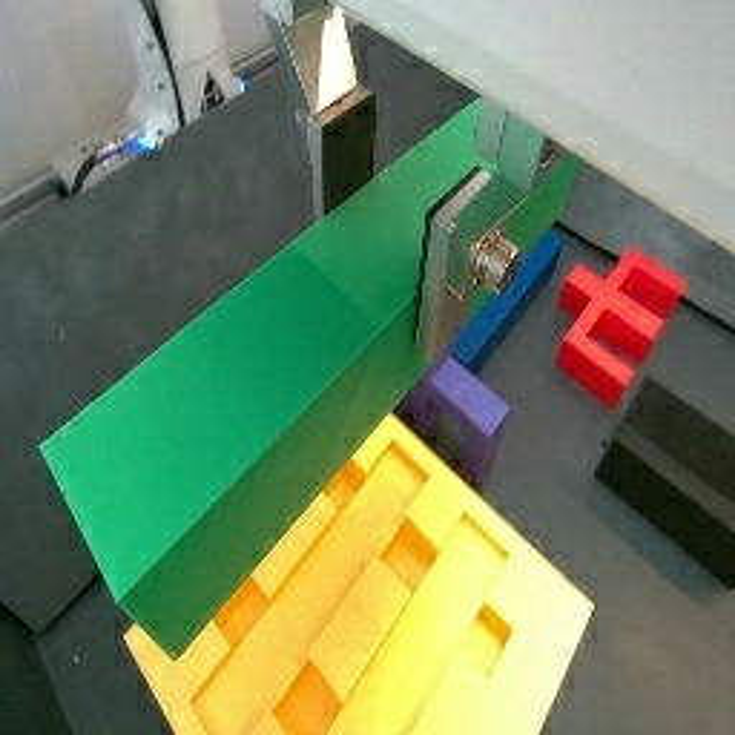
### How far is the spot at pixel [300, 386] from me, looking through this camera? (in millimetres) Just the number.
121

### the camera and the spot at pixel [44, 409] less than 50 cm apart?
yes

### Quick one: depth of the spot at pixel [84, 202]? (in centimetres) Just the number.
36.9

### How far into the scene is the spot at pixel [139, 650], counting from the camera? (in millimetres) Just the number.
300

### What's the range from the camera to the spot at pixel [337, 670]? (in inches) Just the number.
11.6

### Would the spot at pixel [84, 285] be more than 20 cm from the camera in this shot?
yes

